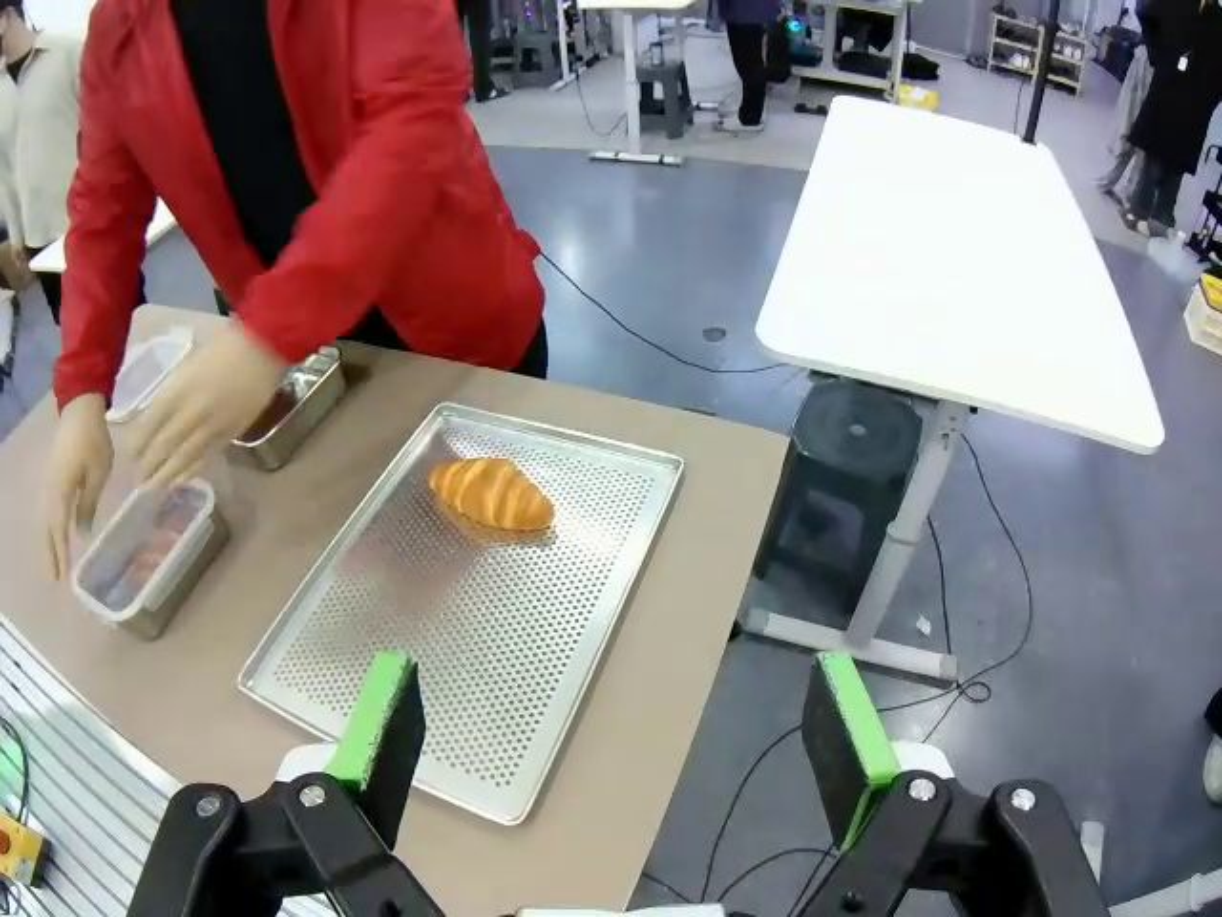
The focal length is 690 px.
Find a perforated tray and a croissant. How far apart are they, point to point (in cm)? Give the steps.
Perforated tray: at (503, 619), depth ≈ 61.5 cm
Croissant: at (489, 491), depth ≈ 66.4 cm
Difference in the image plane ≈ 11.7 cm
Depth difference = 66.4 - 61.5 = 4.9 cm
Straight-line distance = √(difference in the image plane² + depth difference²) = √(11.7² + 4.9²) = 12.7 cm
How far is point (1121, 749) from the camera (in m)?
1.224
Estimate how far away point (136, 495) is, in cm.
66.6
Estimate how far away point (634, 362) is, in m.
2.228
